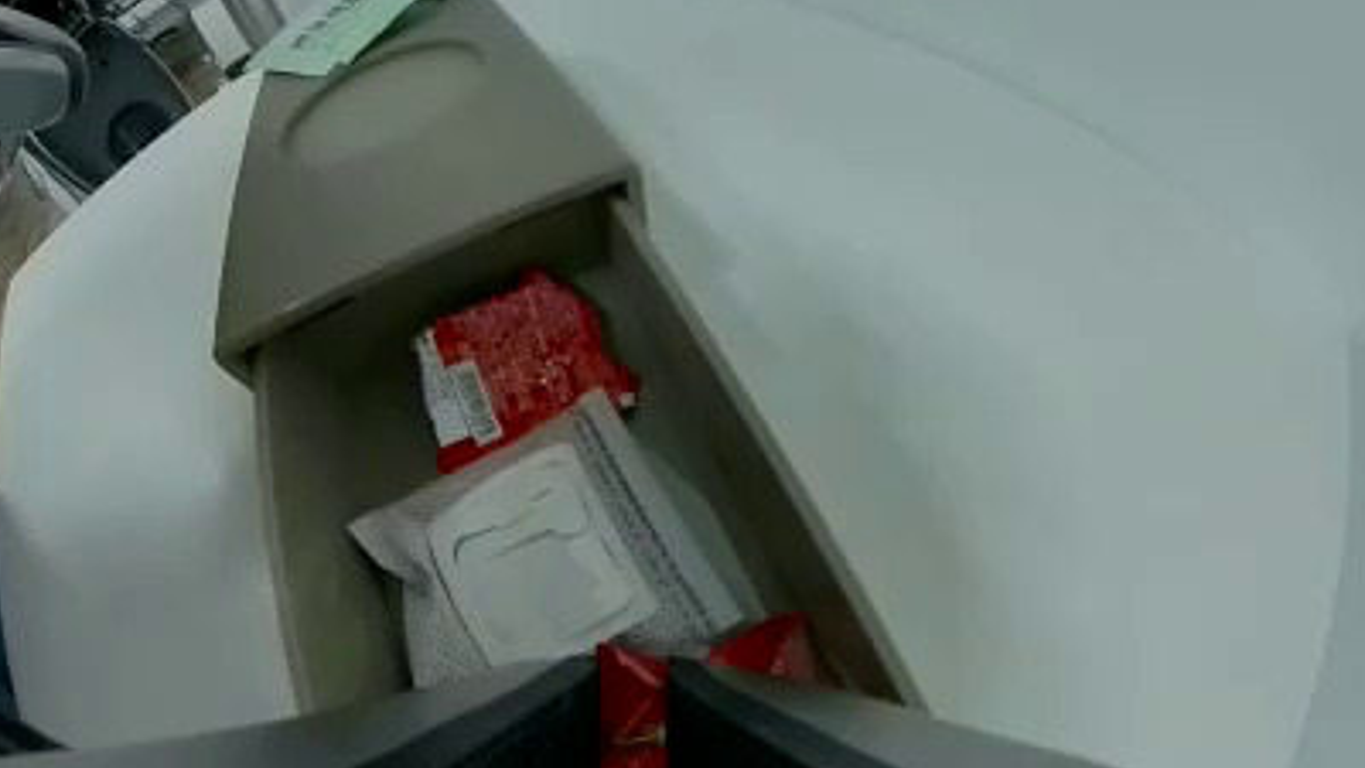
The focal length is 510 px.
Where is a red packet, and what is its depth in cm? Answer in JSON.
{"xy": [516, 360], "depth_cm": 15.0}
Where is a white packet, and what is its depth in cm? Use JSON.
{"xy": [534, 541], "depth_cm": 12.5}
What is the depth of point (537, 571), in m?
0.121
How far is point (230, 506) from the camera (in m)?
0.163
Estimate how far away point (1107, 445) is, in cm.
14.1
